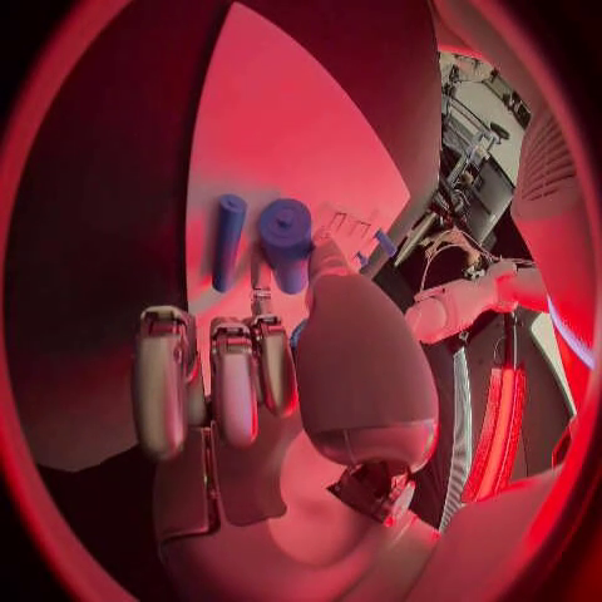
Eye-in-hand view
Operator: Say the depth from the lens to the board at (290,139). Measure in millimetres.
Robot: 78 millimetres
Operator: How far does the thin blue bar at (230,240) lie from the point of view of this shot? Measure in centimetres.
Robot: 8.0 centimetres
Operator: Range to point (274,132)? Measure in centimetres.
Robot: 7.0 centimetres
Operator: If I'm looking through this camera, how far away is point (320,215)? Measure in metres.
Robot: 0.143 metres
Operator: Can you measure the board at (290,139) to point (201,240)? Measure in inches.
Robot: 2.7 inches
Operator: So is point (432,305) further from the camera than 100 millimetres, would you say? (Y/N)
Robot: Y
